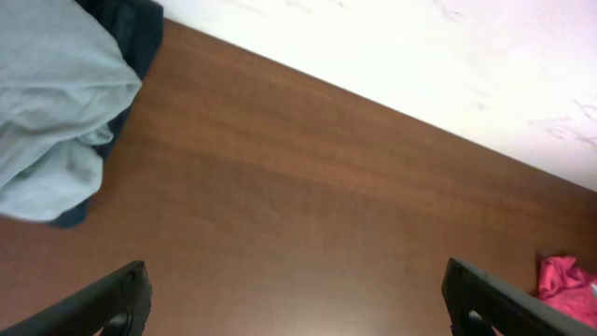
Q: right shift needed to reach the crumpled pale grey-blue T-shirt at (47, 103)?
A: No.
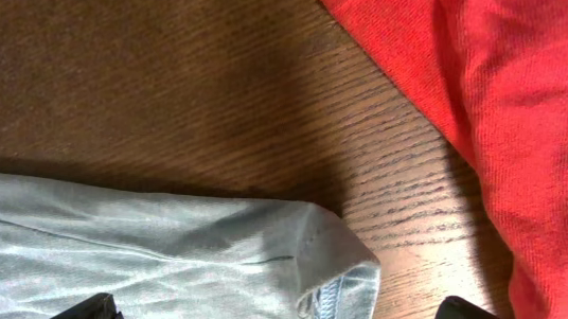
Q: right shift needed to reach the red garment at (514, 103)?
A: Yes.
